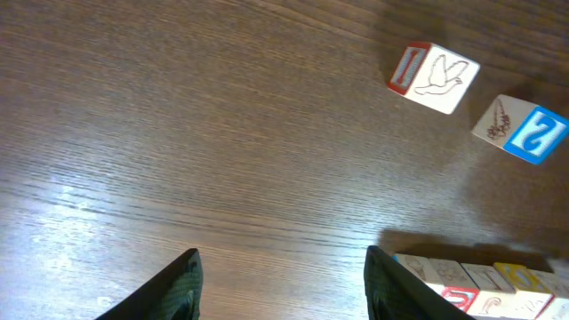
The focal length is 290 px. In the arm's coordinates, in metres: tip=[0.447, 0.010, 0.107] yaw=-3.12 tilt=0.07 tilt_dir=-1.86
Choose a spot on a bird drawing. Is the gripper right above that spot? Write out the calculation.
Bird drawing: at (445, 80)
Where the gripper would land: (280, 146)
Error right in the picture ~ 0.089 m
Error up in the picture ~ 0.049 m
Picture right, in the arm's axes = (cos(yaw), sin(yaw)) = (cos(-3.12), sin(-3.12)) = (-1.000, -0.022)
Picture up, in the arm's axes = (-sin(yaw), cos(yaw)) = (0.022, -1.000)
Move = error right * picture right + error up * picture up = 0.089 * (-1.000, -0.022) + 0.049 * (0.022, -1.000) = (-0.088, -0.051) m
New position = tip + move = (0.447, 0.010) + (-0.088, -0.051) = (0.359, -0.041) m
Distance to move = sqrt((-0.088)**2 + (-0.051)**2) = 0.102 m
Lined up (within 0.02 m)? 0.102 >= 0.02, so no
